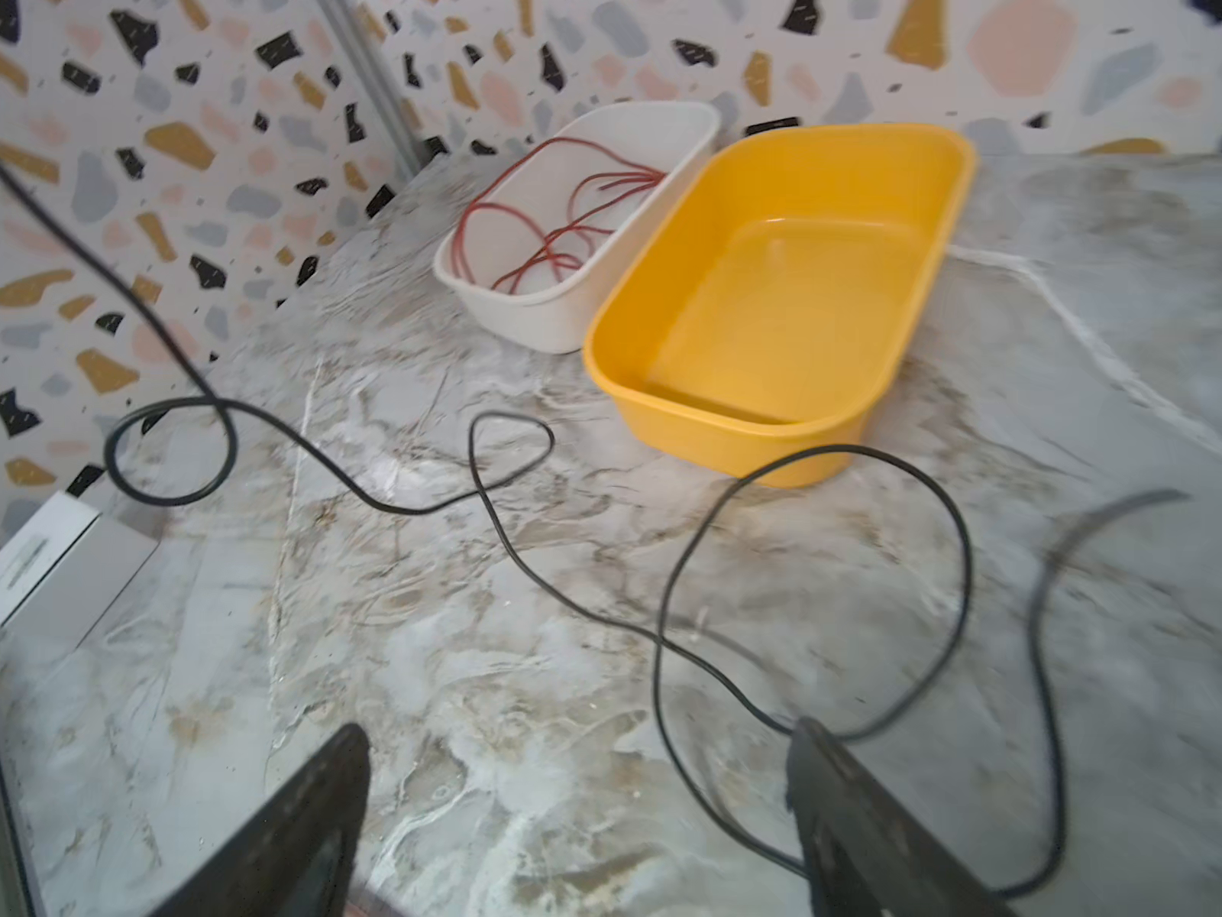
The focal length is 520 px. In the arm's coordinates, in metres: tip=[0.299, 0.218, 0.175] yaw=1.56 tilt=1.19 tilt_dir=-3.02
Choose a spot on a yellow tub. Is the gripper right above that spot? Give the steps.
Yellow tub: at (751, 329)
Going straight down, the gripper lands at: (696, 842)
Offset right in the picture ≈ 0.081 m
Offset up in the picture ≈ 0.265 m
Picture right, in the arm's axes = (cos(yaw), sin(yaw)) = (cos(1.56), sin(1.56)) = (0.011, 1.000)
Picture up, in the arm's axes = (-sin(yaw), cos(yaw)) = (-1.000, 0.011)
Move = offset right · picture right + offset up · picture up = 0.081 · (0.011, 1.000) + 0.265 · (-1.000, 0.011) = (-0.264, 0.084) m
Target = tip + move = (0.299, 0.218) + (-0.264, 0.084) = (0.035, 0.302) m
Distance to move = √((-0.264)² + 0.084²) = 0.277 m
Lined up (within 0.02 m)? 0.277 ≥ 0.02, so no
